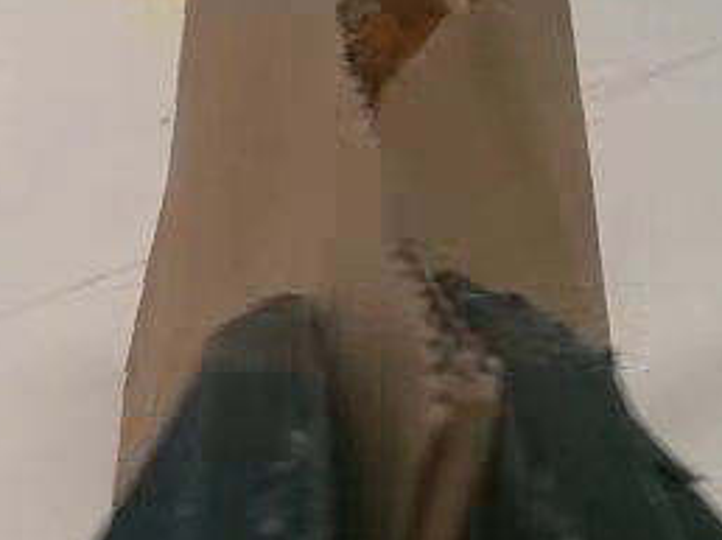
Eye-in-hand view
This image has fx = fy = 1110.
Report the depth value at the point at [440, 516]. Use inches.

2.7 inches

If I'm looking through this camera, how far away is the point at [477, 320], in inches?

2.9 inches

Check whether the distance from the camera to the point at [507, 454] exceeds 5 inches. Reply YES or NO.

NO

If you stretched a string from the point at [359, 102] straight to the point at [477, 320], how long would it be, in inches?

0.8 inches

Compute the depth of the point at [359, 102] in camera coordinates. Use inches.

3.3 inches

